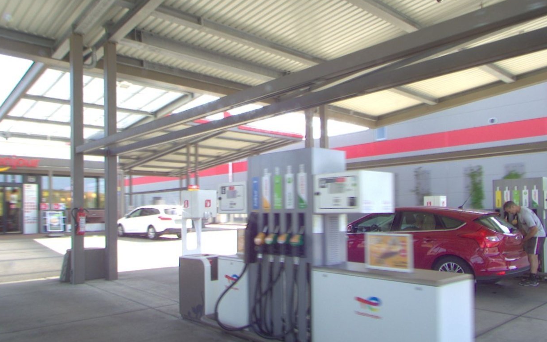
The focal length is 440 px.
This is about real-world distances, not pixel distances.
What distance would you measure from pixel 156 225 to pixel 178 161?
65.4 ft

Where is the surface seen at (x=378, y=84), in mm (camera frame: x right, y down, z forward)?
(991, -790, 4378)

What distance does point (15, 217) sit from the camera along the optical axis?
22.9 metres

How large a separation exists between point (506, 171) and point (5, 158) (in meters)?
28.2

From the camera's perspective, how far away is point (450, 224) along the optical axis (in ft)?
27.5

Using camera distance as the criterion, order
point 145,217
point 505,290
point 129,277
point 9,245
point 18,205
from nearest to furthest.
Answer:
point 505,290 < point 129,277 < point 9,245 < point 145,217 < point 18,205

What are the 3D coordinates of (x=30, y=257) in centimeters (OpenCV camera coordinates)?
(-708, 242, 1195)

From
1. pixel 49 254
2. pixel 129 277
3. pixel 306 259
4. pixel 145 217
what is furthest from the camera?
pixel 145 217

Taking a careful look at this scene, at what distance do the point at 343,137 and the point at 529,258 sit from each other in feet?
95.2

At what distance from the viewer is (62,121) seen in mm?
21921

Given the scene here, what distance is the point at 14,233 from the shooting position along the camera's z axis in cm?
1978

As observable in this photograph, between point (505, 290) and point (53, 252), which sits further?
point (53, 252)

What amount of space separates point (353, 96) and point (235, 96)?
124cm

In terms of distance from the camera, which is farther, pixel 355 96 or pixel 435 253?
pixel 435 253

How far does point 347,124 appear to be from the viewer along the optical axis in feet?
56.7

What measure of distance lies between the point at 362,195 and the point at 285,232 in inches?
37.2

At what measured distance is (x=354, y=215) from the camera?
4009 millimetres

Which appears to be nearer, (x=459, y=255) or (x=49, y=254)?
(x=459, y=255)

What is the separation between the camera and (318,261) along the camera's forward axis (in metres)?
4.17

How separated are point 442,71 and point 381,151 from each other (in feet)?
102

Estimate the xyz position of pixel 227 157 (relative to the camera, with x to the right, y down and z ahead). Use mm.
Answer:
(-3905, -1086, 36662)

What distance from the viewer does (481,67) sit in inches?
153

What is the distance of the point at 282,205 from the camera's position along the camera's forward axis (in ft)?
14.8
